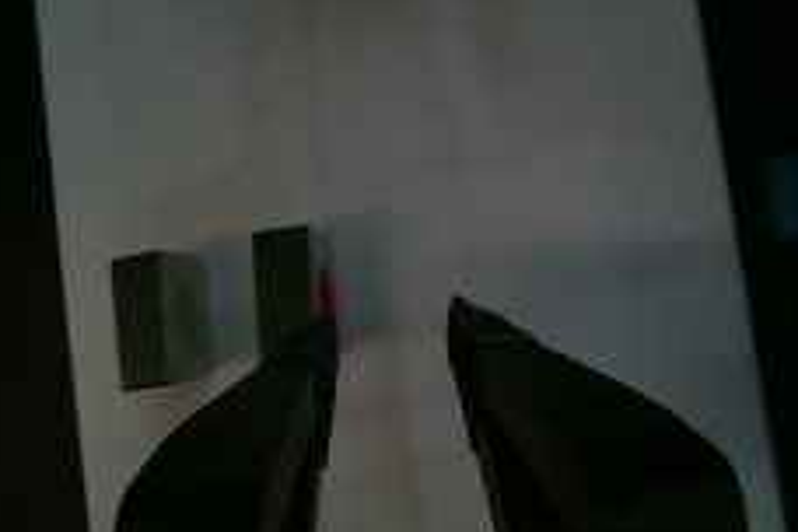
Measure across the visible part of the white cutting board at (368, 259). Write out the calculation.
Actual size ≈ 27.7 cm
Edges: (67, 290), (729, 222)
Size in the image = sqrt((729 - 67)^2 + (290 - 222)^2) = 665 px
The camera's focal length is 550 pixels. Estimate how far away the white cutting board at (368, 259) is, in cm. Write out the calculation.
Distance from the camera = focal length * actual size / size in the image = 550 * 27.7 / 665 = 22.9 cm
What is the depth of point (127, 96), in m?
0.25
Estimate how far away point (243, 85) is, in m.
0.24
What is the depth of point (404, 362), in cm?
22.1
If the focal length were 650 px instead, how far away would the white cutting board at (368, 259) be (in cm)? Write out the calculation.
Distance from the camera = focal length * actual size / size in the image = 650 * 27.7 / 665 = 27.1 cm
